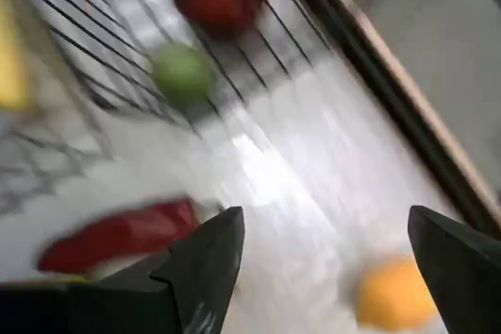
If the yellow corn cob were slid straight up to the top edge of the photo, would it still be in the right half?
no

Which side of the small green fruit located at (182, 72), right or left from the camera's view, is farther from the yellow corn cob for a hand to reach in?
right

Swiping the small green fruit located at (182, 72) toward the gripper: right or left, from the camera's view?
right

